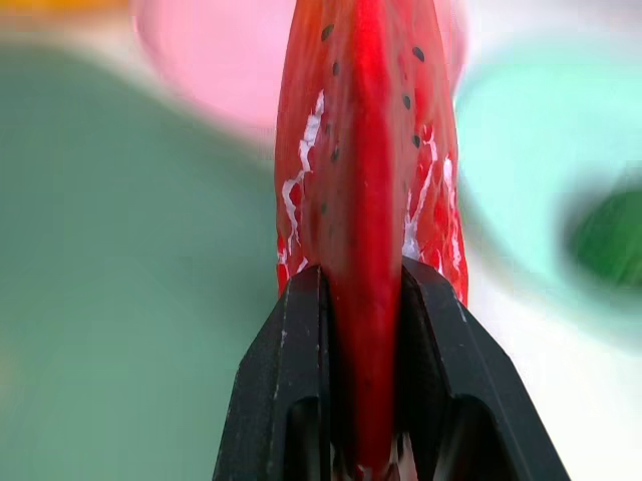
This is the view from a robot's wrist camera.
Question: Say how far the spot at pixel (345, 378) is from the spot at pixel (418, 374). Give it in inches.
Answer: 0.5 inches

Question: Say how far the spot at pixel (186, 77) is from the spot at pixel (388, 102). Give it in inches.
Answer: 7.7 inches

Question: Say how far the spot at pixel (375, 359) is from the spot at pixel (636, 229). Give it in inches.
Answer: 8.6 inches

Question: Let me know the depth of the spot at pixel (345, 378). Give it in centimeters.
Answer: 6.8 centimeters

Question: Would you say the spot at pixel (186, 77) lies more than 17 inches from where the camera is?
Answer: no

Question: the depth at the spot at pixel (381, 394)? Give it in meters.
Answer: 0.066 meters

